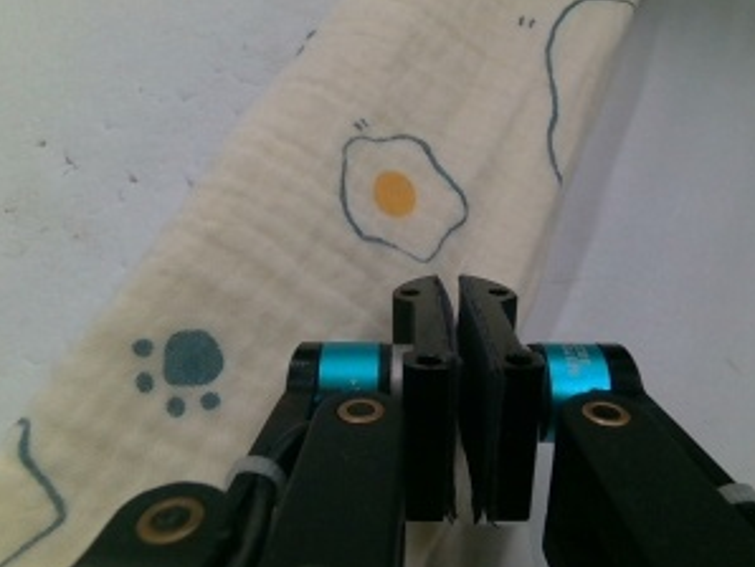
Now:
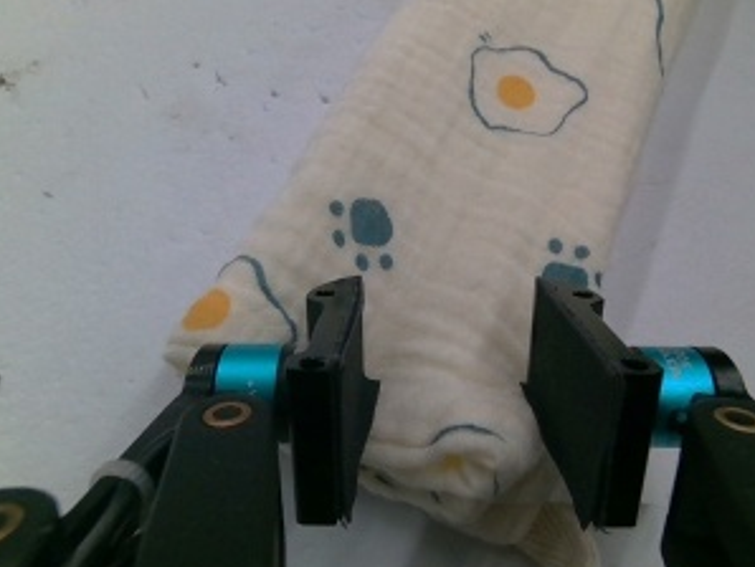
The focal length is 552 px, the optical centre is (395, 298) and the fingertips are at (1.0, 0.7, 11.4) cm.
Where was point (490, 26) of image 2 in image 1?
[367, 111]
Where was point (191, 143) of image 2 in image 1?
[26, 244]
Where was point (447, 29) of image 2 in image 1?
[314, 117]
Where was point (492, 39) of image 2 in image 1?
[370, 127]
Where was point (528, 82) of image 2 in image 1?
[409, 181]
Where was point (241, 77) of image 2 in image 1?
[96, 158]
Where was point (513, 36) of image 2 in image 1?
[394, 123]
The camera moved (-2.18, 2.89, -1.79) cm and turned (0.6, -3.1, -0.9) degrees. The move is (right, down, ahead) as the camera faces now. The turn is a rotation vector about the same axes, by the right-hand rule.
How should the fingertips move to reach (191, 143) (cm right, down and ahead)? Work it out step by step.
Match in image 1: (26, 244)
Lens distortion: small
Without the rotation = (26, 244) rotated by (-0.6, 3.1, 0.9) degrees = (69, 246)
Shift in x = 69 − 191 = -122 px
Pixels from centre = 69 − 395 = -326 px
Depth = (focal length × move right − pixels from centre × move ahead) ÷ shift = (552 × (-2.18) − (-326) × (-1.79)) ÷ (-122) = (-1203.36 − 583.54) ÷ (-122) = -1786.9 ÷ (-122) = 14.6 cm
Right of the camera = (x − centre x) × depth ÷ focal length = (191 − 395) × 14.6 ÷ 552 = -5.4 cm
Down from the camera = (y − centre y) × depth ÷ focal length = (143 − 298) × 14.6 ÷ 552 = -4.1 cm
Offset = (right, down, depth) − fingertips = (-5.4, -4.1, 14.6) − (1.0, 0.7, 11.4) = (-6.4, -4.8, 3.2) cm
Between the fingers? no
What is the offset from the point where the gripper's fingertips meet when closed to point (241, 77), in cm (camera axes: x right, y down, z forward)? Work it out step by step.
Match in image 1: (96, 158)
Lens distortion: small
Without the rotation = (96, 158) rotated by (-0.6, 3.1, 0.9) degrees = (136, 164)
Shift in x = 136 − 241 = -105 px
Pixels from centre = 136 − 395 = -259 px
Depth = (focal length × move right − pixels from centre × move ahead) ÷ shift = (552 × (-2.18) − (-259) × (-1.79)) ÷ (-105) = (-1203.36 − 463.61) ÷ (-105) = -1666.97 ÷ (-105) = 15.9 cm
Right of the camera = (x − centre x) × depth ÷ focal length = (241 − 395) × 15.9 ÷ 552 = -4.4 cm
Down from the camera = (y − centre y) × depth ÷ focal length = (77 − 298) × 15.9 ÷ 552 = -6.4 cm
Offset = (right, down, depth) − fingertips = (-4.4, -6.4, 15.9) − (1.0, 0.7, 11.4) = (-5.4, -7.1, 4.5) cm
Between the fingers? no
